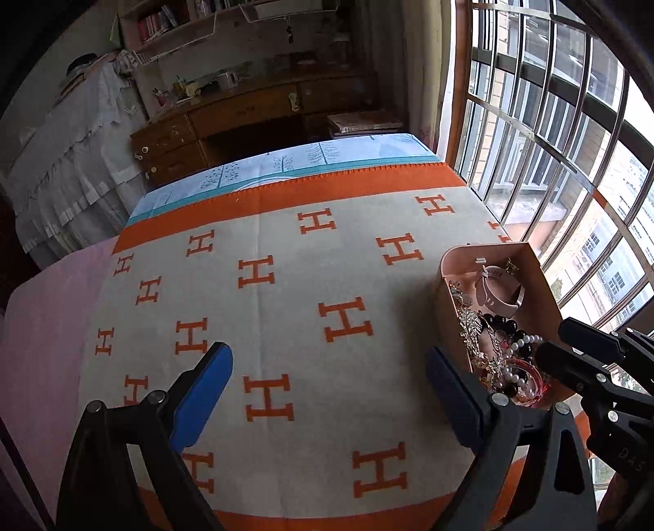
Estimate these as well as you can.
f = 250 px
> Let me know the depth of point (521, 362).
17.1 centimetres
> Which lies at the greater depth: point (473, 270) or point (523, 349)?
Point (473, 270)
> How far from the camera would you say point (237, 442) is?
18.2 centimetres
> Check: point (253, 313) nearer than 40 centimetres to camera?
Yep
> For the log: distance between point (237, 442) and point (253, 313)?
13.6 centimetres
